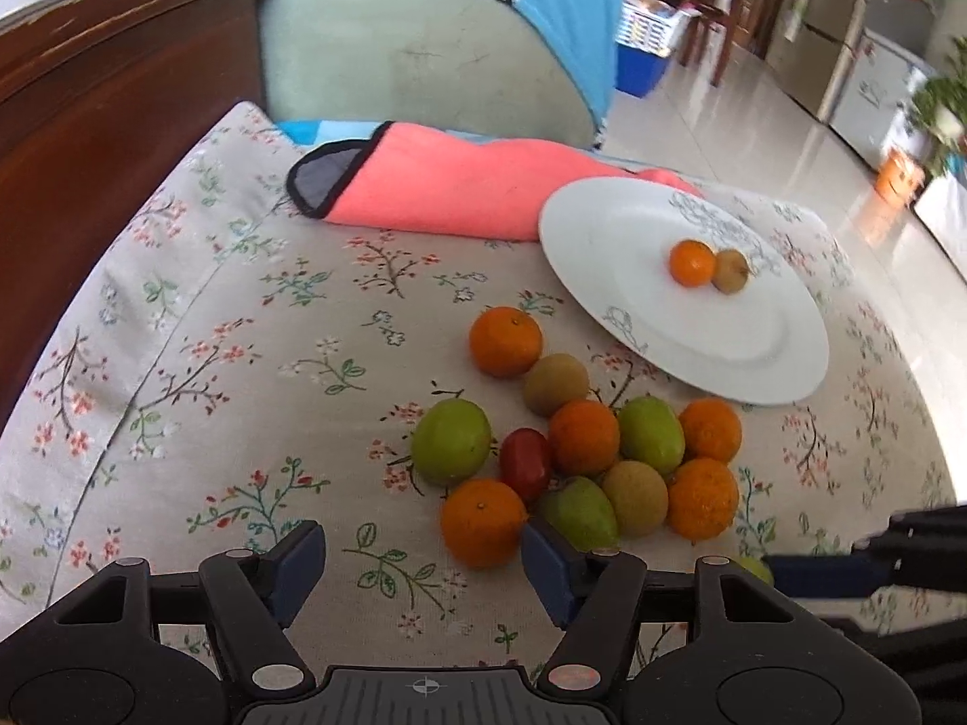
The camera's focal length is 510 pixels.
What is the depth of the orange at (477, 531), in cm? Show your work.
True size ≈ 3.2 cm
Edges: (467, 566), (494, 480)
Size in pixels = sqrt((494 - 467)^2 + (566 - 480)^2) = 90 px
Depth = focal length * true size / size in pixels = 510 * 3.2 / 90 = 18.1 cm
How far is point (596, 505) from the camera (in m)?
0.17
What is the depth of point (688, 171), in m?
1.12
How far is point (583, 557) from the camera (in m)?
0.11
